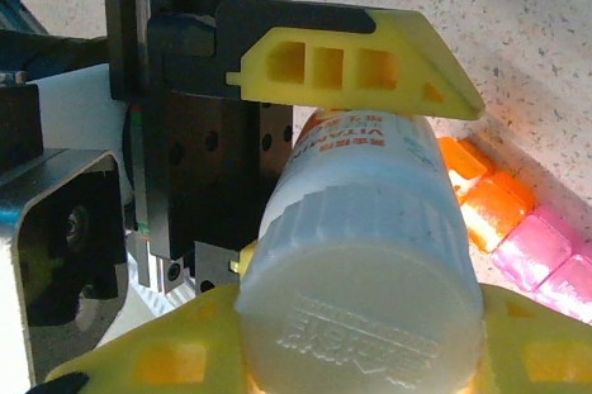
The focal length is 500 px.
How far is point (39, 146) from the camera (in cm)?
10.3
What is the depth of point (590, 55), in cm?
24.7
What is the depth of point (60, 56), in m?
0.17
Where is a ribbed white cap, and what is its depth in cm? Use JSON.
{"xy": [356, 312], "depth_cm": 7.7}
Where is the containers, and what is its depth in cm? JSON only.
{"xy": [522, 232], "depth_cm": 26.0}
